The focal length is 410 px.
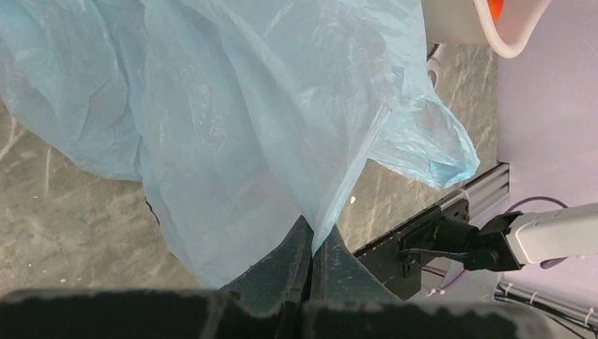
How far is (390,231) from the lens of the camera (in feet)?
1.94

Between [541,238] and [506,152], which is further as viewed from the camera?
[506,152]

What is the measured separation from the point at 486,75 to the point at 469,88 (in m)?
0.07

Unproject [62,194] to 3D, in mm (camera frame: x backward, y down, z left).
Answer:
(-317, 19, 175)

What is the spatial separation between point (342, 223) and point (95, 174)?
0.29 meters

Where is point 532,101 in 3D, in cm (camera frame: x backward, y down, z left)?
(-75.3, -13.4, -45.7)

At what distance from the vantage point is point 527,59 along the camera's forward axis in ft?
2.42

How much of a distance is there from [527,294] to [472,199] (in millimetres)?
301

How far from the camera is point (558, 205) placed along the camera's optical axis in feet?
2.53

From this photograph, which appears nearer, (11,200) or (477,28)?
(11,200)

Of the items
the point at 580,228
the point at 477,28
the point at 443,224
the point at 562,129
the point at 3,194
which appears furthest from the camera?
the point at 562,129

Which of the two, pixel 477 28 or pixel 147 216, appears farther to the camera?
pixel 477 28

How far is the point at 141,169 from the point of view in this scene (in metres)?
0.33

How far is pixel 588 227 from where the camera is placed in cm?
44.8

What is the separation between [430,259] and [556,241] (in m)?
0.20

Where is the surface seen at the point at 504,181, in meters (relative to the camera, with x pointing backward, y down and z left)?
(-0.825, 0.025, -0.437)

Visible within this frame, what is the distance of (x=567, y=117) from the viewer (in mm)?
714

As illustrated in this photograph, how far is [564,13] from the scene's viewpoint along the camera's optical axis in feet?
2.20

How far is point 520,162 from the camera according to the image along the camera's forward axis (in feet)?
2.65

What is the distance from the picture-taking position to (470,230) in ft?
2.00

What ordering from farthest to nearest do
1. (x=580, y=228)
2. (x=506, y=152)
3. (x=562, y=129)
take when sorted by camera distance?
(x=506, y=152) > (x=562, y=129) > (x=580, y=228)

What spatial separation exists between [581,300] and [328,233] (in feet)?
3.08

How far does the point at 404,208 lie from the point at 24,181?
46.9cm
